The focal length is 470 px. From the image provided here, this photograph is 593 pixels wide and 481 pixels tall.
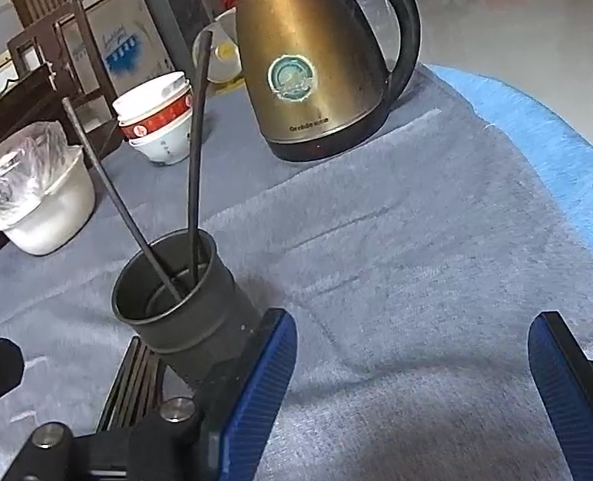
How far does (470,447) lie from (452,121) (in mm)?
342

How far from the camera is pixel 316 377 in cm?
30.8

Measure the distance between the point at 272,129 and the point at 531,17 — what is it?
2313mm

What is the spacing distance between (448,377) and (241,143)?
1.510 feet

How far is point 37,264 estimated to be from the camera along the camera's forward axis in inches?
24.46

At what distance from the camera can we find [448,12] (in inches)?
101.97

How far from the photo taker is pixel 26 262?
0.640m

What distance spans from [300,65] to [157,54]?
2326mm

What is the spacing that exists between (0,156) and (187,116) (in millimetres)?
280

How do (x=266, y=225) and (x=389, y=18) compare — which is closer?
(x=266, y=225)

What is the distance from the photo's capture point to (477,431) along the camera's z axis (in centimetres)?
23.0

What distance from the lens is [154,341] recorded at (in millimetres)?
277

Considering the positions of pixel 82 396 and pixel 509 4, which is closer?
pixel 82 396

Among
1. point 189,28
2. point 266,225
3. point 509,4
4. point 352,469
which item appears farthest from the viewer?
point 189,28

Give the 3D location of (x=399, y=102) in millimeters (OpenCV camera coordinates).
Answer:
(123, -169, 549)

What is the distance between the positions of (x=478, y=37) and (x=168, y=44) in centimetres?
183.6

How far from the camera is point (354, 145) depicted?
1.677ft

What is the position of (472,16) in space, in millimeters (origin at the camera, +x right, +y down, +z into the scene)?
(992, -1317, 2400)

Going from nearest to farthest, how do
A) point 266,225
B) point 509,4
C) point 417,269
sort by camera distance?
point 417,269
point 266,225
point 509,4

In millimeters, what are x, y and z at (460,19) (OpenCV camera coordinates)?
(922, -1299, 2427)

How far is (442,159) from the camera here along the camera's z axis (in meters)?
0.430

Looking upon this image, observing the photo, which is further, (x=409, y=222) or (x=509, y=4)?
(x=509, y=4)

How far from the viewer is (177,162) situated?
0.665m
